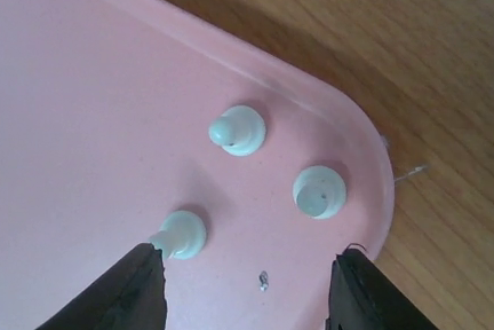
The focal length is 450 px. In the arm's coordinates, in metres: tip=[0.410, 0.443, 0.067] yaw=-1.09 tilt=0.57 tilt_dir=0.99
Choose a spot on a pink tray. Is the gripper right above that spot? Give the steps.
Pink tray: pixel (52, 96)
Going straight down, the gripper lands at: (297, 227)
Offset right in the picture ~ -0.094 m
Offset up in the picture ~ 0.043 m
Picture right, in the arm's axes = (cos(yaw), sin(yaw)) = (cos(-1.09), sin(-1.09)) = (0.462, -0.887)
Picture up, in the arm's axes = (-sin(yaw), cos(yaw)) = (0.887, 0.462)
Move = offset right * picture right + offset up * picture up = -0.094 * (0.462, -0.887) + 0.043 * (0.887, 0.462) = (-0.005, 0.103) m
Target = tip + move = (0.410, 0.443) + (-0.005, 0.103) = (0.405, 0.546) m
Distance to move = sqrt((-0.005)**2 + 0.103**2) = 0.103 m
Lined up (within 0.02 m)? 0.103 >= 0.02, so no
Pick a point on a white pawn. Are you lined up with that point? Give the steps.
White pawn: pixel (237, 131)
Going straight down, the gripper lands at: (297, 227)
Offset right in the picture ~ -0.016 m
Offset up in the picture ~ 0.031 m
Picture right, in the arm's axes = (cos(yaw), sin(yaw)) = (cos(-1.09), sin(-1.09)) = (0.462, -0.887)
Picture up, in the arm's axes = (-sin(yaw), cos(yaw)) = (0.887, 0.462)
Move = offset right * picture right + offset up * picture up = -0.016 * (0.462, -0.887) + 0.031 * (0.887, 0.462) = (0.020, 0.029) m
Target = tip + move = (0.410, 0.443) + (0.020, 0.029) = (0.430, 0.472) m
Distance to move = sqrt(0.020**2 + 0.029**2) = 0.035 m
Lined up (within 0.02 m)? 0.035 >= 0.02, so no
